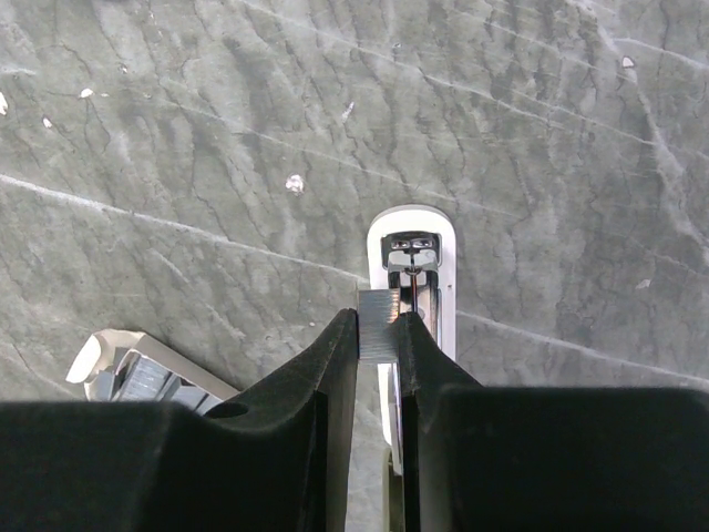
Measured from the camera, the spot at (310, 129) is 15 cm away.
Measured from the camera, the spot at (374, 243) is 16 cm away.
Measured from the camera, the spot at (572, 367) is 19 cm away.
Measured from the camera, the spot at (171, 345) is 20 cm away.
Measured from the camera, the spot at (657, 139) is 15 cm away.
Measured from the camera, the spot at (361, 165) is 16 cm away.
